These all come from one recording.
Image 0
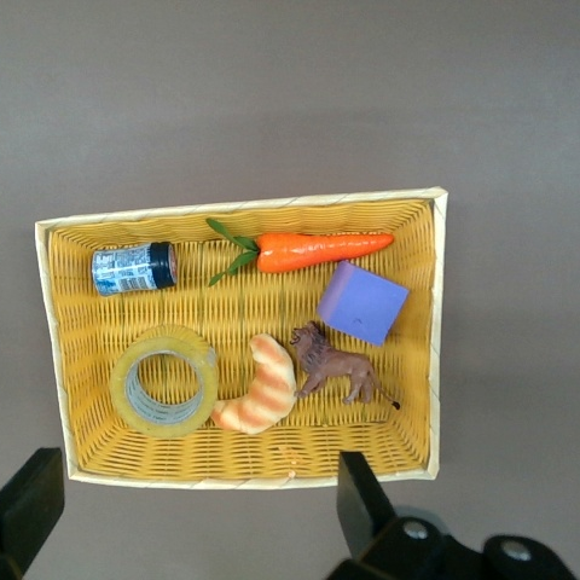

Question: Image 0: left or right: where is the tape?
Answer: left

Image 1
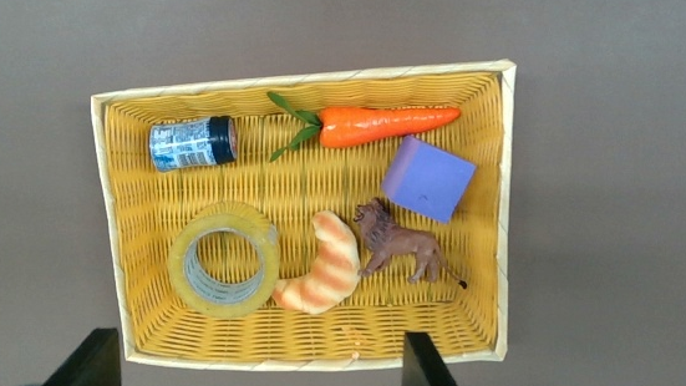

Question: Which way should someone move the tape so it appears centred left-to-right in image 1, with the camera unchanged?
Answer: right

